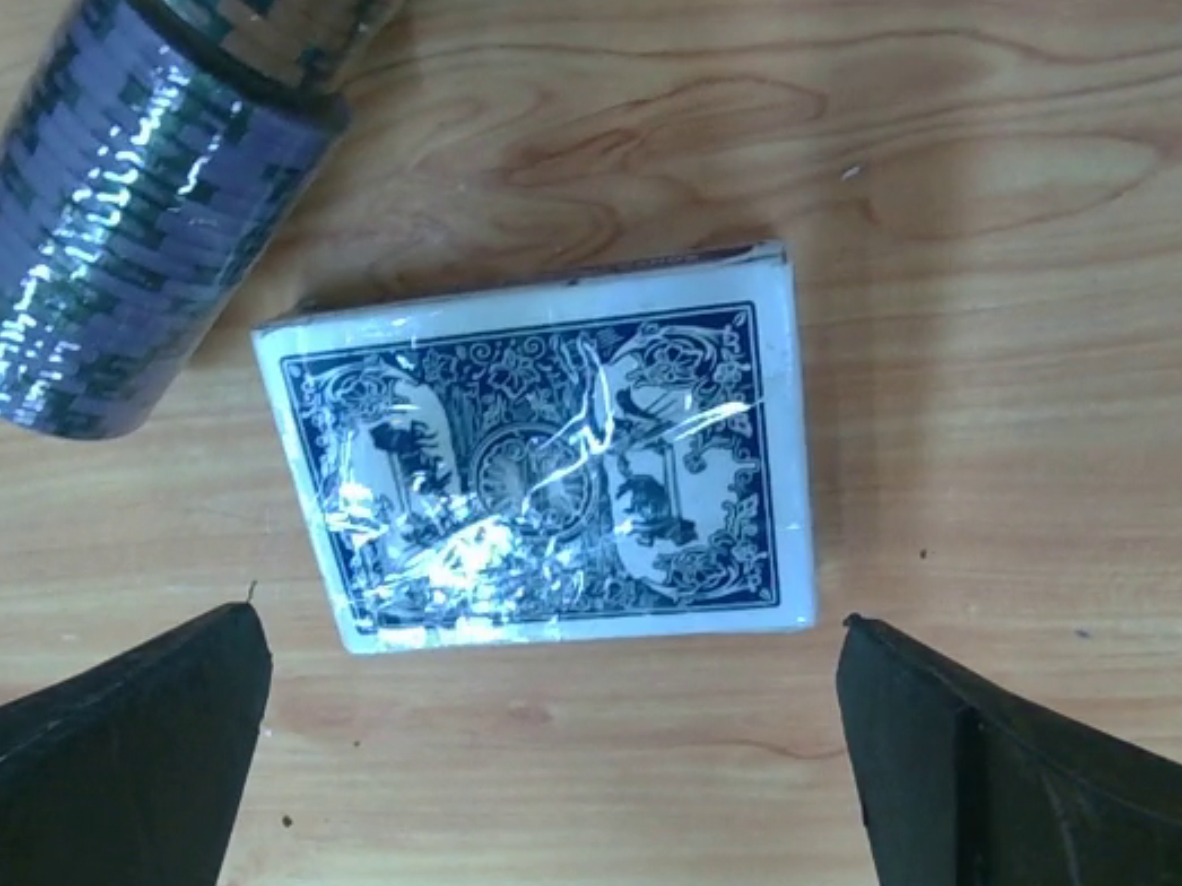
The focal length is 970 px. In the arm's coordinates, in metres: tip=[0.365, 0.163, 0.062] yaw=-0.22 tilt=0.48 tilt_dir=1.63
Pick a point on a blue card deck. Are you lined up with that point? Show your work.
Blue card deck: at (545, 448)
Going straight down, the gripper lands at: (574, 557)
Gap right in the picture ≈ -0.005 m
Gap up in the picture ≈ 0.020 m
Picture right, in the arm's axes = (cos(yaw), sin(yaw)) = (cos(-0.22), sin(-0.22)) = (0.976, -0.218)
Picture up, in the arm's axes = (-sin(yaw), cos(yaw)) = (0.218, 0.976)
Move = gap right × picture right + gap up × picture up = -0.005 × (0.976, -0.218) + 0.020 × (0.218, 0.976) = (-0.001, 0.021) m
New position = tip + move = (0.365, 0.163) + (-0.001, 0.021) = (0.364, 0.184) m
Distance to move = √((-0.001)² + 0.021²) = 0.021 m
Lined up (within 0.02 m)? 0.021 ≥ 0.02, so no
